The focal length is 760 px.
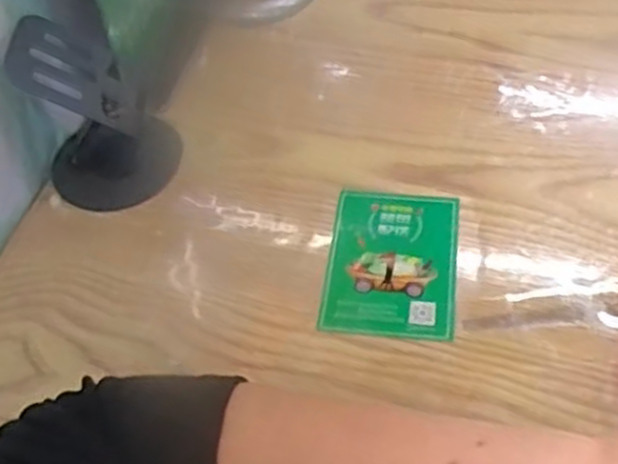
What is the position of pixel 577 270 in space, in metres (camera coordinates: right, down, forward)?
(0.157, 0.022, 0.437)

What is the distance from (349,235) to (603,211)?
158 millimetres

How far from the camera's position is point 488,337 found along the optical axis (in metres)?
0.418

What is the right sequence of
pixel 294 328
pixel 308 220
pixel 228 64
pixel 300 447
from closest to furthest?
pixel 300 447 → pixel 294 328 → pixel 308 220 → pixel 228 64

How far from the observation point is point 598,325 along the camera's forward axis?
41.6 cm

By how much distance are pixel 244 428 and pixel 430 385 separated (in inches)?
5.14

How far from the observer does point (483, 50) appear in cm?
55.5

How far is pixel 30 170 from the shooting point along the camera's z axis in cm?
49.4

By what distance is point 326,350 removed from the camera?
1.383 ft

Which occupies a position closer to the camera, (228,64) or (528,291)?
(528,291)

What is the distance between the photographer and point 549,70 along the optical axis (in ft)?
1.764

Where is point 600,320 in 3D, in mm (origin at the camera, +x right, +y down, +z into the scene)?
(163, 49, 418)

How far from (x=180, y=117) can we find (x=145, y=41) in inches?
2.76

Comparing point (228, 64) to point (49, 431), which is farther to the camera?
point (228, 64)

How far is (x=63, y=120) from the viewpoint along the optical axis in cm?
52.0

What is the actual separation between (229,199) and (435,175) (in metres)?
0.132

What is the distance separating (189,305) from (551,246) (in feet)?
0.701

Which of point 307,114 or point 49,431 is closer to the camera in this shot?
point 49,431

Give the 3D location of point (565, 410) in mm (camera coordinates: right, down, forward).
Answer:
(131, 90, 388)

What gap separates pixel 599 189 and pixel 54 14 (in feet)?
1.199

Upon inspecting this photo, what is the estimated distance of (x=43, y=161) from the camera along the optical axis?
50.4 centimetres

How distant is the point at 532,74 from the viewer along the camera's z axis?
21.09 inches

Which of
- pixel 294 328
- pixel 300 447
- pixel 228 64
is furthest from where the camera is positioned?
pixel 228 64
